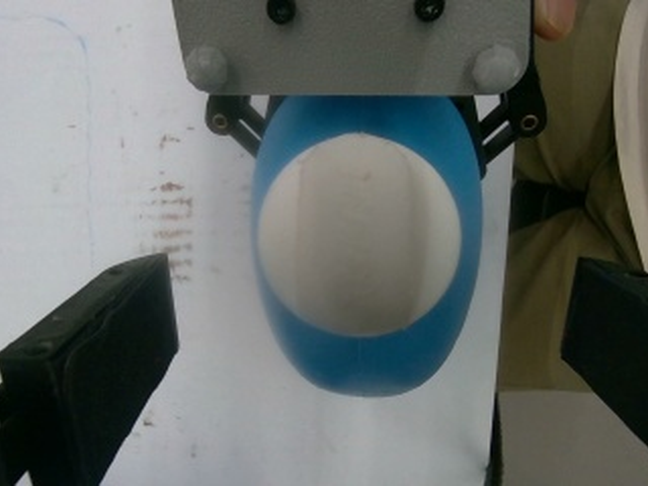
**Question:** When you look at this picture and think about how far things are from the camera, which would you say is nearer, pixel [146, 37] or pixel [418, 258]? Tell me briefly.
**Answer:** Of pixel [146, 37] and pixel [418, 258], the camera is closer to pixel [418, 258].

